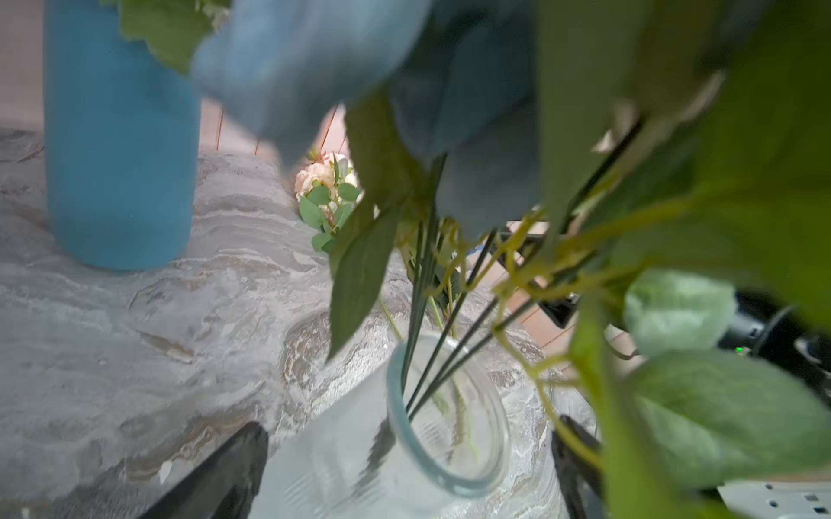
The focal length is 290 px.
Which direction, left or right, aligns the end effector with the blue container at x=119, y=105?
left
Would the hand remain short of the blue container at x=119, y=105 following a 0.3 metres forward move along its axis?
no
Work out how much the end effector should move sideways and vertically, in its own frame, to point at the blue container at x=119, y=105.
left 0.188 metres; up 0.092 metres
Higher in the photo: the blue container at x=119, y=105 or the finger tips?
the blue container at x=119, y=105
